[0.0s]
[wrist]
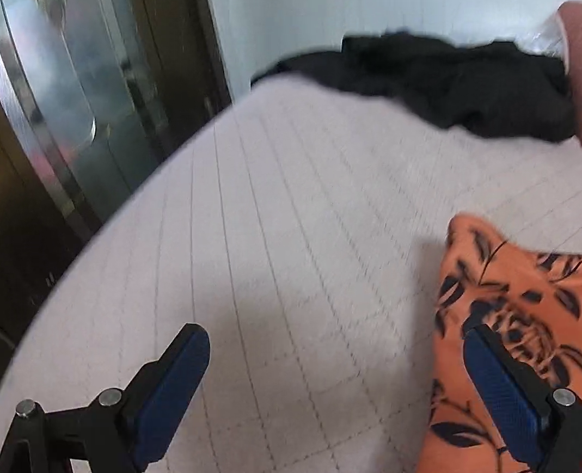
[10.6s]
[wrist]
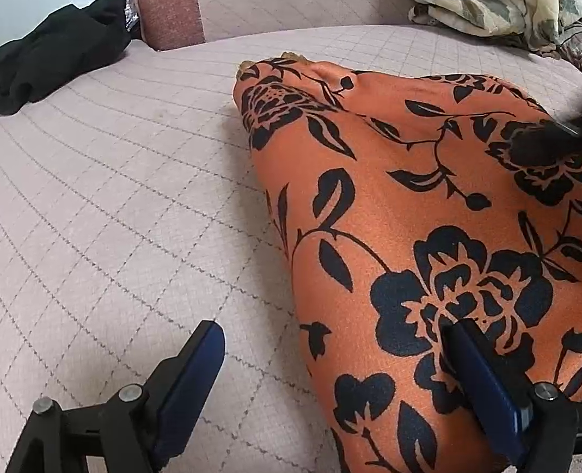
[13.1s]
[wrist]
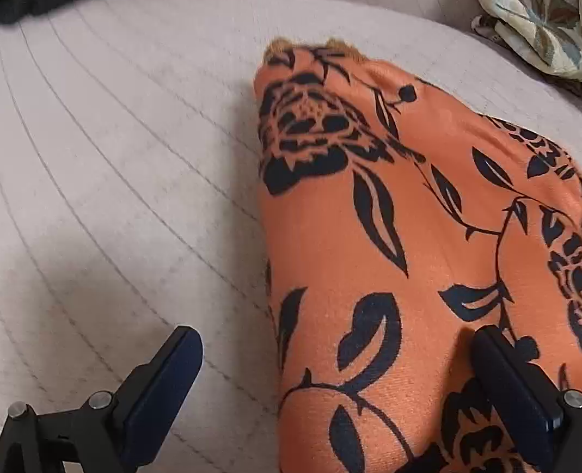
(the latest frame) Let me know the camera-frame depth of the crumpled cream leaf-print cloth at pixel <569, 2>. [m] I'd estimate 0.263 m.
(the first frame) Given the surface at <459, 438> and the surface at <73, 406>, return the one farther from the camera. My answer is the surface at <73, 406>.
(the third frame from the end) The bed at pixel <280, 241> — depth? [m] I'd estimate 0.290 m.
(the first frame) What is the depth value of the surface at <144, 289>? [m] About 0.278 m.
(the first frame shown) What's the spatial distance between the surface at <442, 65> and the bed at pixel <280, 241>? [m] Estimated: 0.316 m.
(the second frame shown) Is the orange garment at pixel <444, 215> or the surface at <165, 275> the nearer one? The orange garment at pixel <444, 215> is the nearer one.
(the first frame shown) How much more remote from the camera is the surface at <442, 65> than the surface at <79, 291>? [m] Approximately 0.072 m.
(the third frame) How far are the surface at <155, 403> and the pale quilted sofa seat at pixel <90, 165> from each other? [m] 0.149 m or so.
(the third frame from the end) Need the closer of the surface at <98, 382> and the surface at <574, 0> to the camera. The surface at <98, 382>, by the look of it.
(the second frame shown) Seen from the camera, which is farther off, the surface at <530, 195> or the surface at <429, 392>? The more distant is the surface at <530, 195>.
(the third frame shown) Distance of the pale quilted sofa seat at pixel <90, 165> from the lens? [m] The pale quilted sofa seat at pixel <90, 165> sits about 0.168 m away.
